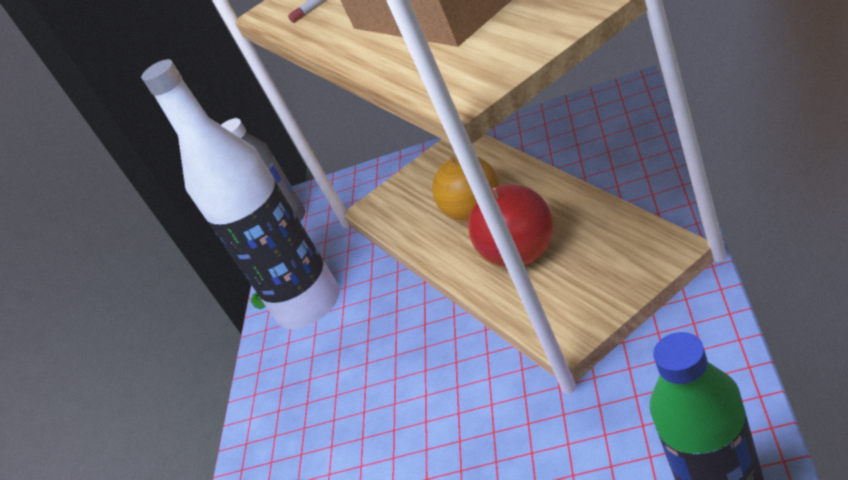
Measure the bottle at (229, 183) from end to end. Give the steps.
True size ≈ 30.6 cm
Endpoints: (156, 63), (314, 322)
Apparent size = √((314 - 156)² + (322 - 63)²) = 303 px
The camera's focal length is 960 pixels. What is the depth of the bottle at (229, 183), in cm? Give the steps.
Distance = focal length × true size / apparent size = 960 × 30.6 / 303 = 97.0 cm
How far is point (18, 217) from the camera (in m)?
3.309
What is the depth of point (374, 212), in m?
1.067
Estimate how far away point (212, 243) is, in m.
2.069
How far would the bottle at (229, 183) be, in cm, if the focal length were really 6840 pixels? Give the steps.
Distance = focal length × true size / apparent size = 6840 × 30.6 / 303 = 690.8 cm
